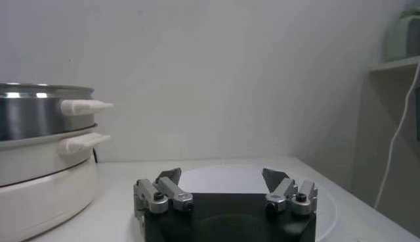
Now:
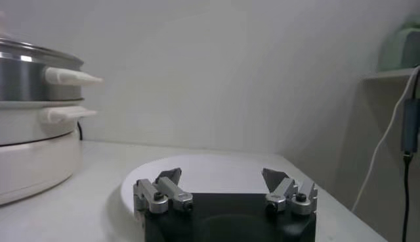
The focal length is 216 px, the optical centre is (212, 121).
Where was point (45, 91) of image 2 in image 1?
[61, 123]
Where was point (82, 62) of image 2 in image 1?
[92, 90]
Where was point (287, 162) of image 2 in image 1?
[301, 164]
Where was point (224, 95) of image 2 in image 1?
[230, 103]
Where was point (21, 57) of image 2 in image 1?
[37, 94]
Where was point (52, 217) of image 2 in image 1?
out of view
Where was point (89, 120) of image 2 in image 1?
[104, 145]
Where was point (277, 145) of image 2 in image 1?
[289, 147]
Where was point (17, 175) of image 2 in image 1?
[42, 208]
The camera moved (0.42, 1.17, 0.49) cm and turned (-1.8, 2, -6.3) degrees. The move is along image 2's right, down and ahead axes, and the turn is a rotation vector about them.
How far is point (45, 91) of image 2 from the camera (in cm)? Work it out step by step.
Same point in image 1: (61, 123)
Lens distortion: small
With the camera's turn undone = (61, 123) rotated by (1.8, -2, 6.3) degrees = (50, 99)
Parallax in y = 99 − 91 = 8 px, too small to triangulate
Depth ≈ 31.6 cm
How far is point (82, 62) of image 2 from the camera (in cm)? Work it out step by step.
Same point in image 1: (92, 90)
Lens distortion: small
With the camera's turn undone = (92, 90) rotated by (1.8, -2, 6.3) degrees = (86, 69)
Parallax in y = 69 − 62 = 7 px, too small to triangulate
Depth ≈ 40.0 cm
